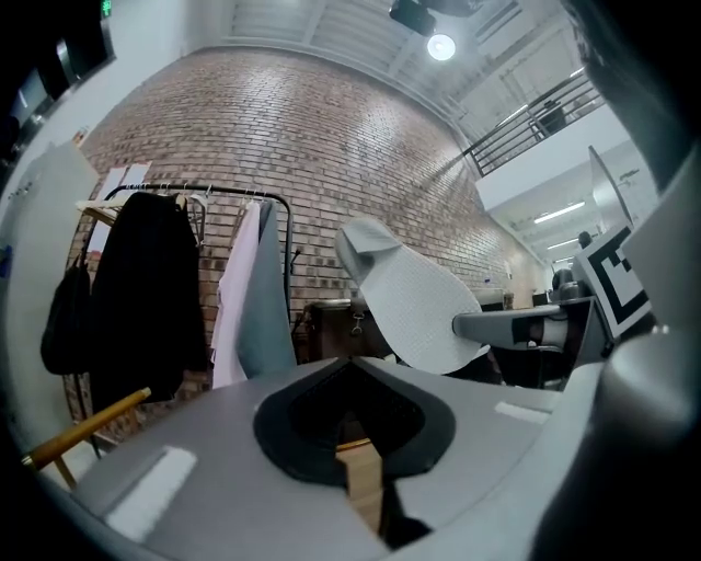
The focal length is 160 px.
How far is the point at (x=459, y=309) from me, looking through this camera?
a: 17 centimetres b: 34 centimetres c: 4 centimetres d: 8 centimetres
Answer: a: 17 centimetres
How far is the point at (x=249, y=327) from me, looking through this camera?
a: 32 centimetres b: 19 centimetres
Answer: a: 32 centimetres
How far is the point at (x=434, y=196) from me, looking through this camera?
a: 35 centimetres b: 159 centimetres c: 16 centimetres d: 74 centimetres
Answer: b: 159 centimetres
